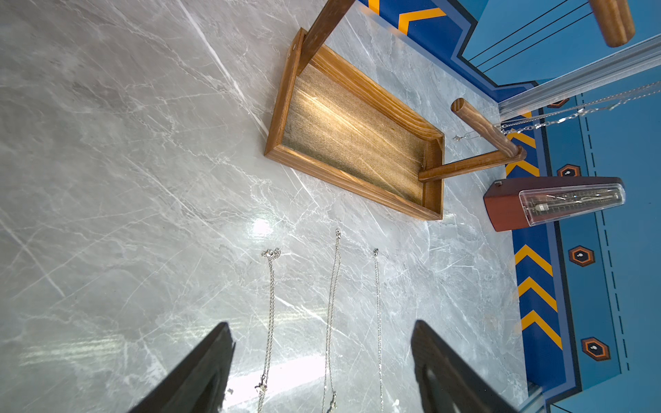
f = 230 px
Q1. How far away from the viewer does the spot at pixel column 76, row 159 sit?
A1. 18.5 centimeters.

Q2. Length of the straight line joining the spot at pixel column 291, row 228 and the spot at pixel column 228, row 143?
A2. 11.3 centimeters.

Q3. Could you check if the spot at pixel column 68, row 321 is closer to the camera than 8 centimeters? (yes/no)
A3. No.

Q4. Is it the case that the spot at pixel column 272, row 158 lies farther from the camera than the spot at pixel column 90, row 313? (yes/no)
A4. Yes.

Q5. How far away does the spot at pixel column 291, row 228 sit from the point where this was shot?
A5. 27.7 centimeters.

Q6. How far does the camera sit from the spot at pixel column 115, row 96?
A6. 20.3 centimeters.

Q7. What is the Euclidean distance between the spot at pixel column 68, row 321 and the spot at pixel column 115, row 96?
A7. 17.4 centimeters.

